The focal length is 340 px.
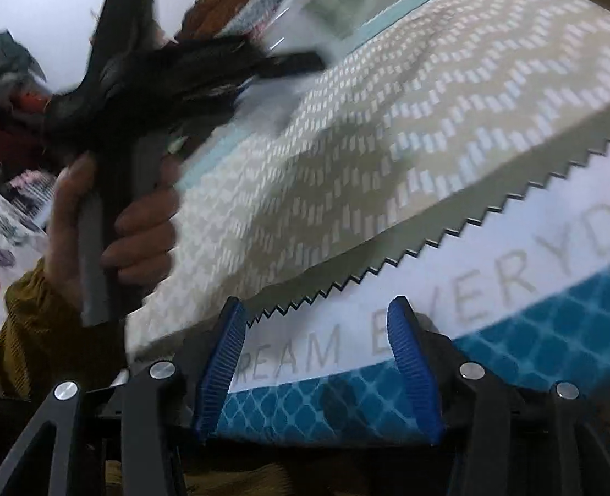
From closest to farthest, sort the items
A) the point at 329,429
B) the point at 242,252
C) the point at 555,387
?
the point at 555,387
the point at 329,429
the point at 242,252

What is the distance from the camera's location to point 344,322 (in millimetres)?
148

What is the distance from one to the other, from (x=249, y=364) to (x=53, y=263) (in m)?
0.15

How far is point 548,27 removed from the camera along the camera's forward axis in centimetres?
12.6

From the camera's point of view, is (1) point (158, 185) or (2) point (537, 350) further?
(1) point (158, 185)

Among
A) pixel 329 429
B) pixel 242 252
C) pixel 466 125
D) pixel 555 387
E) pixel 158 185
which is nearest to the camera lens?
pixel 555 387

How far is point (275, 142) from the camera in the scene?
33.4cm

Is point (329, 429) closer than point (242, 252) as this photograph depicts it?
Yes

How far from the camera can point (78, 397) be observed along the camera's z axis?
2.53 inches

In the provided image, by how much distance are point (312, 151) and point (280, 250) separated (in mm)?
90

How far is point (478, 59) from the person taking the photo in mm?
164

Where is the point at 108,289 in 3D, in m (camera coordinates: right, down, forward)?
(-0.114, 0.026, 0.173)

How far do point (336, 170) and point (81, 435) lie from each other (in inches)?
7.89

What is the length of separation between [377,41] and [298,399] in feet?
1.10

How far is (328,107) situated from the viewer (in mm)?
285

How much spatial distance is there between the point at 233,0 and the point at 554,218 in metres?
2.54

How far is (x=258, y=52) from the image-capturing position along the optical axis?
0.543 ft

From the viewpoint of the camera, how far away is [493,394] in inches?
2.59

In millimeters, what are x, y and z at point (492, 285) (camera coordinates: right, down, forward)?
(64, 14, 104)

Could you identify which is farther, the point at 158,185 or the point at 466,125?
the point at 158,185

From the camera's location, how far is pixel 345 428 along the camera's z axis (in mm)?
117

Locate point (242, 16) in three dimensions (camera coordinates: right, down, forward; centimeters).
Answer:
(-40.7, -145.2, 176.6)

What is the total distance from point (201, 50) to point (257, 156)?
0.673ft
